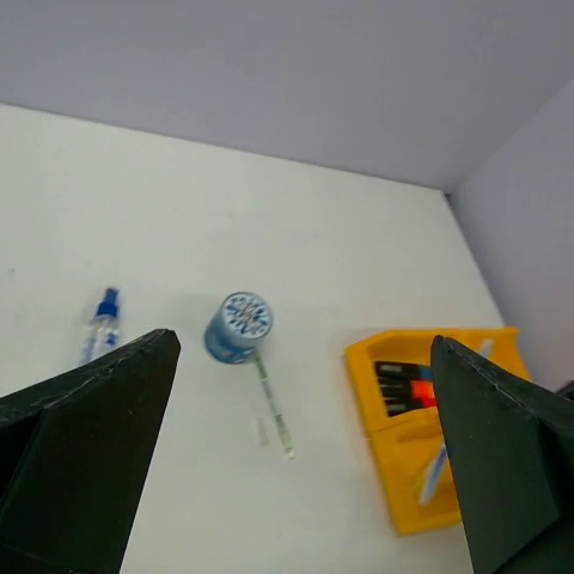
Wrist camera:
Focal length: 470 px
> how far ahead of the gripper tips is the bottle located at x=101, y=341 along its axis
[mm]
186
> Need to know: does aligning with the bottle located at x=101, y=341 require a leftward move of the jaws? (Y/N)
Y.
